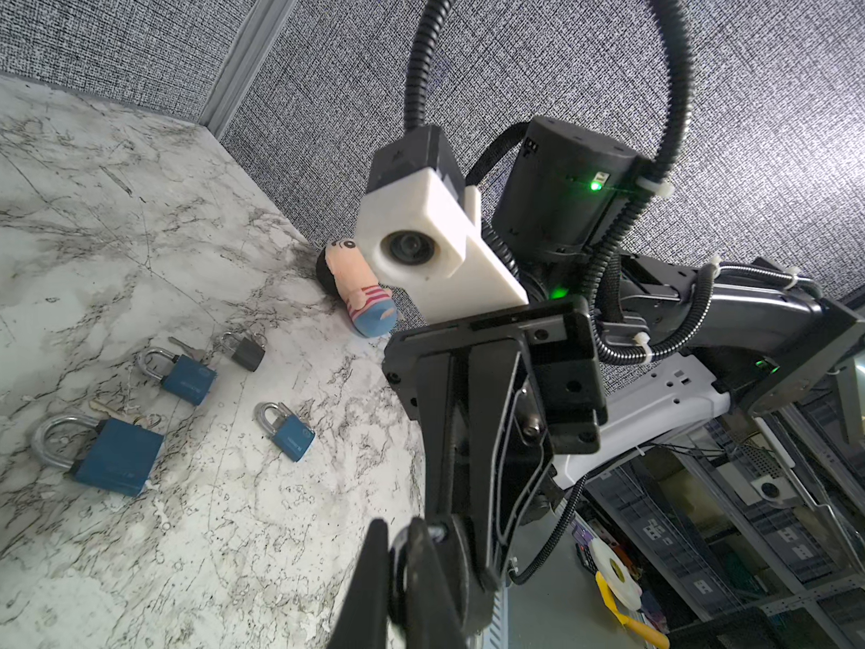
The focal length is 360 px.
Question: In the photo, do the fingertips sit to the right or to the left of the small grey padlock located at (246, 350)?
a. left
b. right
Answer: b.

Question: For the small blue padlock located at (293, 436) to reach the location of the small grey padlock located at (246, 350), what distances along the camera's left/right, up/down and forward/back are needed?
a. right by 6 cm, up by 8 cm, forward by 3 cm
b. right by 6 cm, down by 8 cm, forward by 3 cm
c. left by 6 cm, down by 8 cm, forward by 3 cm
d. left by 6 cm, up by 8 cm, forward by 3 cm
Answer: d.

Question: To open up space between the gripper and the medium blue padlock located at (188, 382), which way should the gripper move sideways?
a. left
b. right
Answer: b.

